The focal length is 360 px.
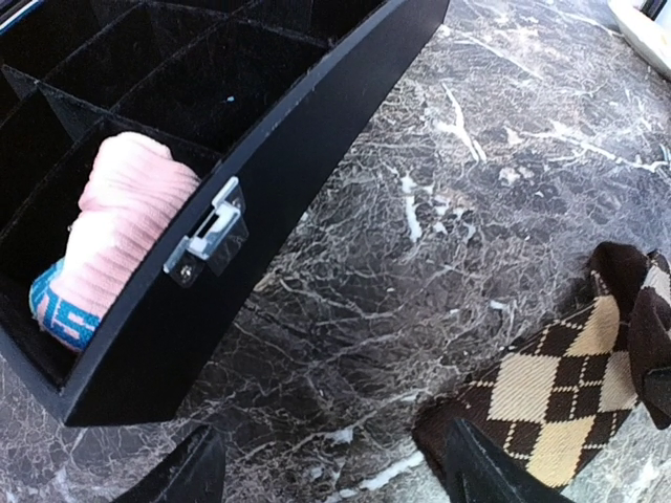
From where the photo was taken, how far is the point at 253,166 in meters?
0.100

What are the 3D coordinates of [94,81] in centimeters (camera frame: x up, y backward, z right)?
(10.5, -17.1, -14.2)

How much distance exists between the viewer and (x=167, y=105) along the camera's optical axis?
6.11 inches

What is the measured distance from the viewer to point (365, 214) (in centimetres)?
17.7

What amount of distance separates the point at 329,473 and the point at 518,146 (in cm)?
21.5

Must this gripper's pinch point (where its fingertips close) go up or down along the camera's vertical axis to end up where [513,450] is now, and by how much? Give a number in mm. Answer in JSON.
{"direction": "down", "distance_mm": 35}

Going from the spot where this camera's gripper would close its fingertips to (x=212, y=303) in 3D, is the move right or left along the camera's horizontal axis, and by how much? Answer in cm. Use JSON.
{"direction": "left", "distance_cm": 4.2}

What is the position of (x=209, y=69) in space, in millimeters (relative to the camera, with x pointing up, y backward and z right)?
(97, -167, -62)

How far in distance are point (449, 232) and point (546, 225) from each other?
0.214ft

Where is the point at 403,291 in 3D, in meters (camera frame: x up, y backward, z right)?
(-0.018, -0.162, 0.035)

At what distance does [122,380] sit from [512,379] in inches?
5.96

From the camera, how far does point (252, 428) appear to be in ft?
0.441

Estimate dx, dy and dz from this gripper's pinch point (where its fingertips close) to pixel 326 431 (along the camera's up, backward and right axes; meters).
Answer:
(-0.021, -0.045, -0.002)

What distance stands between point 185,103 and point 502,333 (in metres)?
0.196

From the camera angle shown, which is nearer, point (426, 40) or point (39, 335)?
point (39, 335)

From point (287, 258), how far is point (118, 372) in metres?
0.097

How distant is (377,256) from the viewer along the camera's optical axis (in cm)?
16.8

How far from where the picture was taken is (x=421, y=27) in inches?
7.97

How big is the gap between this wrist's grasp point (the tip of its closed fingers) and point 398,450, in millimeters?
59

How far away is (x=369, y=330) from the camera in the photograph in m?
0.154

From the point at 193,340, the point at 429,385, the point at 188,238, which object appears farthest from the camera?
the point at 429,385

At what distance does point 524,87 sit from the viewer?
232 mm

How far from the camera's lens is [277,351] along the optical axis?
14.8 centimetres

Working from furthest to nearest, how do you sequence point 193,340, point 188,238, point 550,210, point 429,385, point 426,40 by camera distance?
point 426,40 → point 550,210 → point 429,385 → point 193,340 → point 188,238

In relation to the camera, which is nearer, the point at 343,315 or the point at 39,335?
the point at 39,335

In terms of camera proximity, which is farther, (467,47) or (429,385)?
(467,47)
